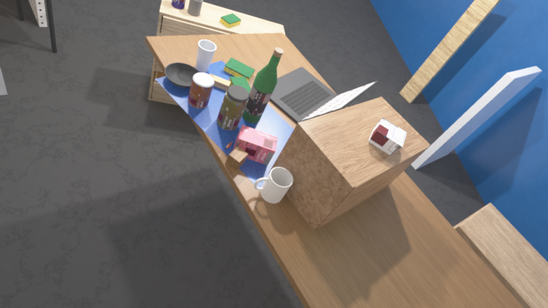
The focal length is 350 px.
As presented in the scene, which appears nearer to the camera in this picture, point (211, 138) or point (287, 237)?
point (287, 237)

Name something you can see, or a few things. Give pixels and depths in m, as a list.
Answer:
- block (236,159): 1.086 m
- box (256,144): 1.121 m
- bottle (262,88): 1.173 m
- cup (205,55): 1.307 m

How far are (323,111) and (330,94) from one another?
28.0 cm

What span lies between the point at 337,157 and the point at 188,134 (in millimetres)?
1527

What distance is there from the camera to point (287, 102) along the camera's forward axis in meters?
1.429

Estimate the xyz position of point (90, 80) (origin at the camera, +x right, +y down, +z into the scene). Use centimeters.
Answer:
(-121.2, -48.8, 228.8)

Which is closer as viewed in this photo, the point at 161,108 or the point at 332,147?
the point at 332,147

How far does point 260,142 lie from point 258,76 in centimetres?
22.5

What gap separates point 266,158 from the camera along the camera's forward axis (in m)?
1.161

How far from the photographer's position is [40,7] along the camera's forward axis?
7.642 ft

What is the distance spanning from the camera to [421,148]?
114.2 cm

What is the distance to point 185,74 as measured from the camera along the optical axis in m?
1.322

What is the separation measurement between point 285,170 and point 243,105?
0.261 meters

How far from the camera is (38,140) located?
188.9 centimetres

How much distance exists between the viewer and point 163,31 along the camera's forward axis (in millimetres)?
1974

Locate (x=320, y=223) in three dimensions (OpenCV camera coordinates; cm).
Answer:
(14.1, 21.2, 105.5)

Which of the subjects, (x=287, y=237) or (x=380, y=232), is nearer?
(x=287, y=237)

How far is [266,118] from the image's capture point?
1338 millimetres
